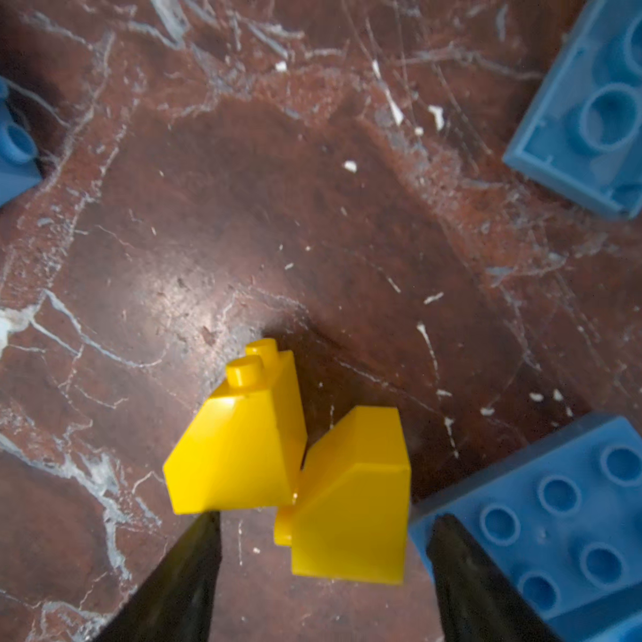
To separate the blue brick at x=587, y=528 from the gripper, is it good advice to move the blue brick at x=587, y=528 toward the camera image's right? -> yes
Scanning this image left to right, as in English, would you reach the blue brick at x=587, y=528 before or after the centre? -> after
